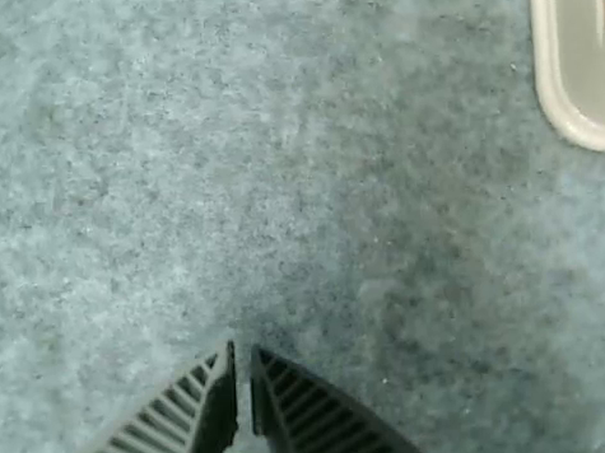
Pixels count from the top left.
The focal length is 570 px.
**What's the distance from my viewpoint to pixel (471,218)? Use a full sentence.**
Pixel (471,218) sits 13.2 cm from the camera.

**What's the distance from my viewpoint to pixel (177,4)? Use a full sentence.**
The estimated depth of pixel (177,4) from the camera is 14.1 cm.

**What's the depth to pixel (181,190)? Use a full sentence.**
The z-distance from the camera to pixel (181,190) is 13.1 cm.

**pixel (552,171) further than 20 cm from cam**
no

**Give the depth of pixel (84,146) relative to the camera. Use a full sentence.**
The camera sees pixel (84,146) at a depth of 13.3 cm.

